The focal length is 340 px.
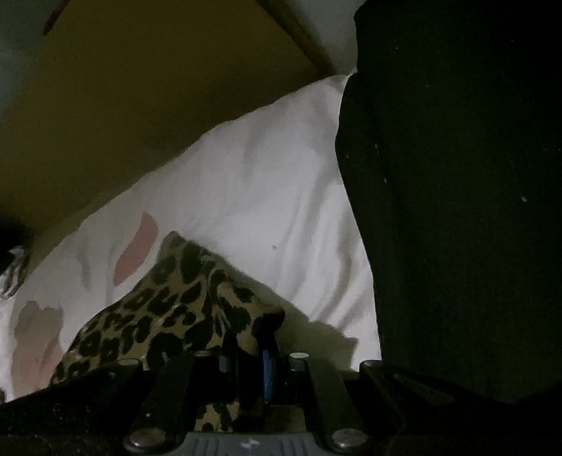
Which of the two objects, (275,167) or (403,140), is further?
(275,167)

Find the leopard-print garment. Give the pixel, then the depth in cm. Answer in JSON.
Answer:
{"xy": [172, 308], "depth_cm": 18.4}

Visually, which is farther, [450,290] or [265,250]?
[265,250]

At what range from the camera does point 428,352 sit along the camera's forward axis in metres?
0.141

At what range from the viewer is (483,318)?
0.126 metres

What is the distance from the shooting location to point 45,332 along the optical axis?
0.367 m

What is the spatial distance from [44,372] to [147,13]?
0.414m

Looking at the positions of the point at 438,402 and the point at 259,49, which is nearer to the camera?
the point at 438,402

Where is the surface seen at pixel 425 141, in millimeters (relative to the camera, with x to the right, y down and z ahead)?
(76, -46, 168)

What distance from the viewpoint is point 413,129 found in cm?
17.5

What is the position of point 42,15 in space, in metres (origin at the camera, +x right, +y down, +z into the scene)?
(-0.375, -0.365, 0.390)

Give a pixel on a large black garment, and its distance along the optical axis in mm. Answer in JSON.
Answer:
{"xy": [487, 221], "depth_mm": 134}

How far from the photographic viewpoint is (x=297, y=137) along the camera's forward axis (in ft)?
0.856

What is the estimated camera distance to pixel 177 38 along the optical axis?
269mm

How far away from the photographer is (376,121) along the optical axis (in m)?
0.198

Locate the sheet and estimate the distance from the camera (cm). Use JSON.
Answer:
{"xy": [256, 201], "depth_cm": 25.6}

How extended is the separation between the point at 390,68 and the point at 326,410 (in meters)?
0.202

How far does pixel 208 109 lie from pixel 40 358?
377mm

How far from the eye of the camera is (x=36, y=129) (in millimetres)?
380

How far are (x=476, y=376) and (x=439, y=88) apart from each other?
14.7cm
